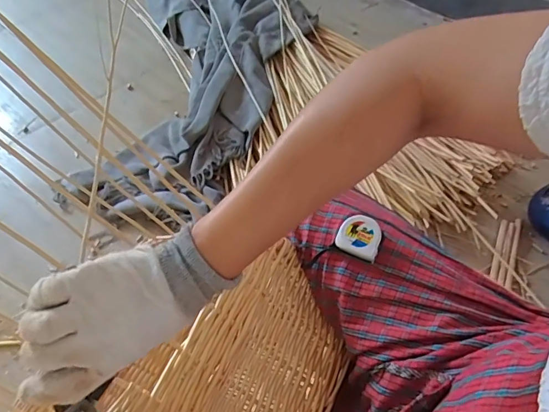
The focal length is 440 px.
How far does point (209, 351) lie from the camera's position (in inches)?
19.47

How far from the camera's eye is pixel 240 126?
3.757ft

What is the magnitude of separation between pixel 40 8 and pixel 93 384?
65.96 inches

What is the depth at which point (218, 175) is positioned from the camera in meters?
1.088

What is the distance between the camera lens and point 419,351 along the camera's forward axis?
489 millimetres

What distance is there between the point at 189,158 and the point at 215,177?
9.0 centimetres

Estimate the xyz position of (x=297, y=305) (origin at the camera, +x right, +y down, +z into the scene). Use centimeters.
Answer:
(3.1, 13.2, 58.3)

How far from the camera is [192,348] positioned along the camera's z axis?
0.483m

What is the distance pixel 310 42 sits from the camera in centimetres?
134.9

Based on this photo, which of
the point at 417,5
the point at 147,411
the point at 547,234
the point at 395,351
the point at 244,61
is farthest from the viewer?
the point at 417,5

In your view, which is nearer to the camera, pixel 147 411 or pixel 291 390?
pixel 147 411

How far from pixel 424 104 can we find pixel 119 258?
0.246 m

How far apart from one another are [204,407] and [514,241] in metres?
0.831

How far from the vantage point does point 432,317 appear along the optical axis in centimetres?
50.2

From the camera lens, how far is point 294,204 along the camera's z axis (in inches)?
13.58

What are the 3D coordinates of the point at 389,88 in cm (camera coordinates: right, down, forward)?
(7.9, -8.1, 30.0)

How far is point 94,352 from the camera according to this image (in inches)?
12.32

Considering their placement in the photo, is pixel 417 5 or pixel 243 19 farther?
pixel 417 5

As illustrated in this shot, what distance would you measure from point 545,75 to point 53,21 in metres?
1.660

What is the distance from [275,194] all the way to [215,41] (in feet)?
3.662

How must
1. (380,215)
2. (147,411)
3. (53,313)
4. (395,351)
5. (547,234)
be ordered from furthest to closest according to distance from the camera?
(547,234) > (380,215) > (395,351) > (147,411) > (53,313)

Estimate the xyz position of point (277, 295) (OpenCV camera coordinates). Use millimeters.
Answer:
(4, 115, 566)

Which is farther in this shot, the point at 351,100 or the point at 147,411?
the point at 147,411
